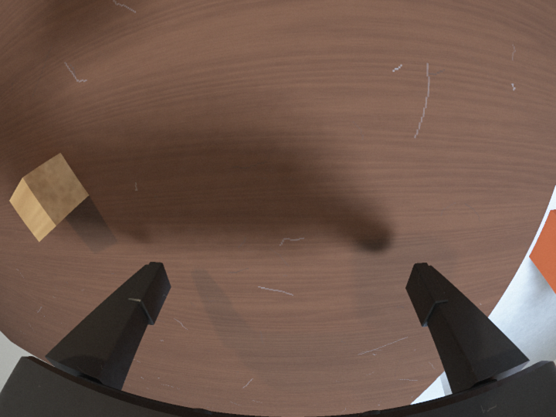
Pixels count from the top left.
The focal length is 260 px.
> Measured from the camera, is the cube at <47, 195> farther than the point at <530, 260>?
No.
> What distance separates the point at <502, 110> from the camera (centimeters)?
7.6 centimeters.
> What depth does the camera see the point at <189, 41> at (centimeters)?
7.4 centimeters.
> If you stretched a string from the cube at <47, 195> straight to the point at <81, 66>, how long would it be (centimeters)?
5.8 centimeters.
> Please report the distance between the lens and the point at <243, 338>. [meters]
0.166 meters.
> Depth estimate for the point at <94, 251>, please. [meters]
0.133 meters.
